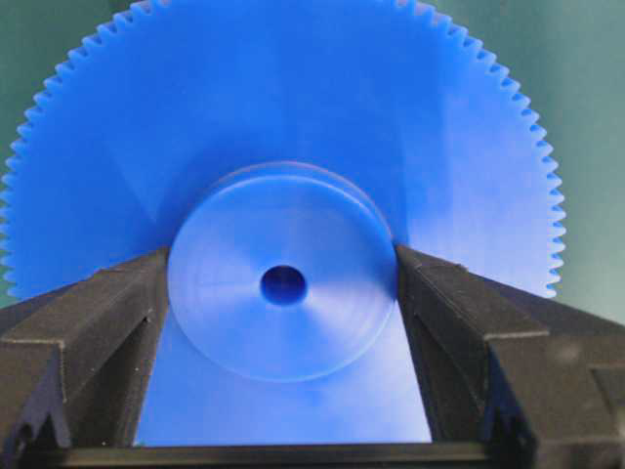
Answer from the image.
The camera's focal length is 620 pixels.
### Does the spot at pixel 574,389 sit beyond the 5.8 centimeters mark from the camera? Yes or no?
Yes.

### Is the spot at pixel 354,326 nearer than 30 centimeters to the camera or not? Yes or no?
Yes.

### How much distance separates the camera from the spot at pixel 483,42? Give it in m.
0.230 meters.

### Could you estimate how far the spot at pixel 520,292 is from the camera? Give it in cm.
12.0 centimeters.

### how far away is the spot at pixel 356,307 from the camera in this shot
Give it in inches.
6.5 inches.

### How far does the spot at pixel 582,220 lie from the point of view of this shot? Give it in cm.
25.1 centimeters.

